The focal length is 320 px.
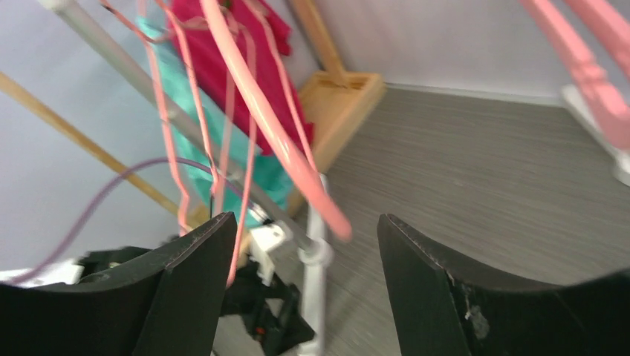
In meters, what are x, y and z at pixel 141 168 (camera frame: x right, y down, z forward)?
(-0.382, -0.030, 0.721)

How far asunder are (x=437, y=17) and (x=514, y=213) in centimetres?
39.6

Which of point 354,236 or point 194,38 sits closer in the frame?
point 194,38

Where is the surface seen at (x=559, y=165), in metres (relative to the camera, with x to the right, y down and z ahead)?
(0.389, -0.025, 0.497)

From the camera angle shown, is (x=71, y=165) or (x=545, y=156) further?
(x=71, y=165)

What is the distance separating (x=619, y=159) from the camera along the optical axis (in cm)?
43.6

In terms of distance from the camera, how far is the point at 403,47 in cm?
72.3

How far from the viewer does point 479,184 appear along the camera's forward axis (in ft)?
1.78

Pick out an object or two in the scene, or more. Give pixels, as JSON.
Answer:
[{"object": "pink hanger", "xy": [275, 141]}]

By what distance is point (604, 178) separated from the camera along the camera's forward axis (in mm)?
456

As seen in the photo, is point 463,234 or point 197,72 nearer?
point 197,72

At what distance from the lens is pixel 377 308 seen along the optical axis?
0.49m

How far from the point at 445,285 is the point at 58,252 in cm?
81.7

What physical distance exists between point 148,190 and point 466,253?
54.2 cm

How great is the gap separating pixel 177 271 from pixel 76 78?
2.269 feet

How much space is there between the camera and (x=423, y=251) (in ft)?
0.31

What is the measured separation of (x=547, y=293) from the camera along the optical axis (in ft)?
0.14

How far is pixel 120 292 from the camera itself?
6.1 centimetres
